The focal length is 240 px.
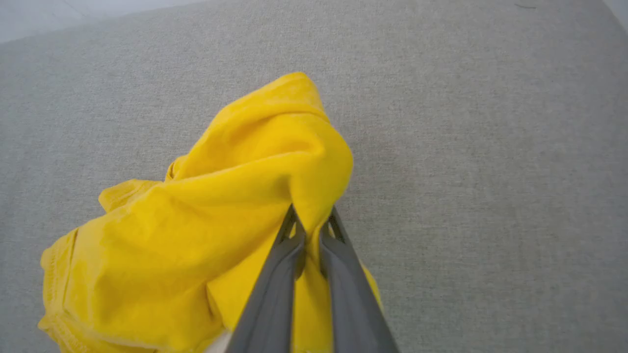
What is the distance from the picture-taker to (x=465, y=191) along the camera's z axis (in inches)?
6.54

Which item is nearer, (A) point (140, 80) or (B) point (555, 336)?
(B) point (555, 336)

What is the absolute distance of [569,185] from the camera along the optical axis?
0.162 meters

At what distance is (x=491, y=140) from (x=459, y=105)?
3.6cm

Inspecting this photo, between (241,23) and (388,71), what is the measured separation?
6.87 inches

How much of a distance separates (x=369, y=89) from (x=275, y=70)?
89mm

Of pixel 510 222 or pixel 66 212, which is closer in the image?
pixel 510 222

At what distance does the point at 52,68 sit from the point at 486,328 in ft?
1.715

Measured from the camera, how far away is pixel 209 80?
0.758 ft

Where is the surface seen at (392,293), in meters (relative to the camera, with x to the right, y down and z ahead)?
(0.050, 0.075, 0.152)

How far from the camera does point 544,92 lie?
0.190 meters

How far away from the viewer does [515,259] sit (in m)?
0.150

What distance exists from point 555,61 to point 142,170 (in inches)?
14.68

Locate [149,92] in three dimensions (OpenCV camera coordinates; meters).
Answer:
(-0.162, -0.083, 0.237)

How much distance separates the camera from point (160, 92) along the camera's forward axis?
0.234m

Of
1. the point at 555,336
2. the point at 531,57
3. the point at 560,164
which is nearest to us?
the point at 555,336

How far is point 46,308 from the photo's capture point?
0.369 feet

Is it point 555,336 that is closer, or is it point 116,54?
point 555,336

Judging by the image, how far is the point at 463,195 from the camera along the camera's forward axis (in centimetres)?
16.5

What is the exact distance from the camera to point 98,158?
214 millimetres

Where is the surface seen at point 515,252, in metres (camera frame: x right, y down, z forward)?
(0.131, 0.050, 0.151)

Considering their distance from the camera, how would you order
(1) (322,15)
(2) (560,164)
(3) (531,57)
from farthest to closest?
(1) (322,15) → (3) (531,57) → (2) (560,164)

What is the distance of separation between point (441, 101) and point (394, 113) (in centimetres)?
4.0
